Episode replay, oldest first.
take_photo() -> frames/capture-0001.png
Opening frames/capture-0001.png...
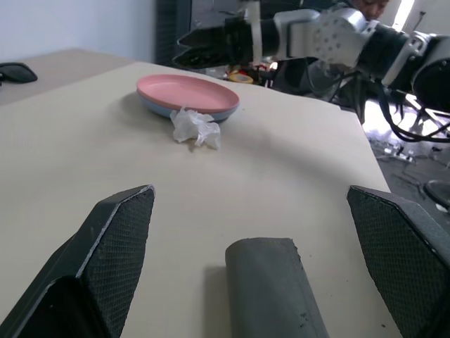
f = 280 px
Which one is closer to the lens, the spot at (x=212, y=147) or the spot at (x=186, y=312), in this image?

the spot at (x=186, y=312)

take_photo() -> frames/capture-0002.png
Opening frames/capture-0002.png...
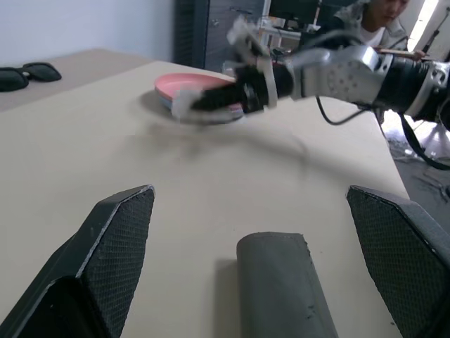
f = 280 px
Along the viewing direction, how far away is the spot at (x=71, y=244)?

0.063 m

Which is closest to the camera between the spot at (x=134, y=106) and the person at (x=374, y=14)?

the spot at (x=134, y=106)

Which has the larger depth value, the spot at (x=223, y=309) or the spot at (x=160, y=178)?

the spot at (x=160, y=178)

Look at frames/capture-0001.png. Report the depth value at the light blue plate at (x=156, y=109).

0.453 m

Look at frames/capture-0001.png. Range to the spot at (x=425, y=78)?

0.297 m

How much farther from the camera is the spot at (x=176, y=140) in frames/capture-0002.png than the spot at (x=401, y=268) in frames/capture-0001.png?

0.333 m

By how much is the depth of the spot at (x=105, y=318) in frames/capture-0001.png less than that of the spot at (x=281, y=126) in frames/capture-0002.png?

0.439 m

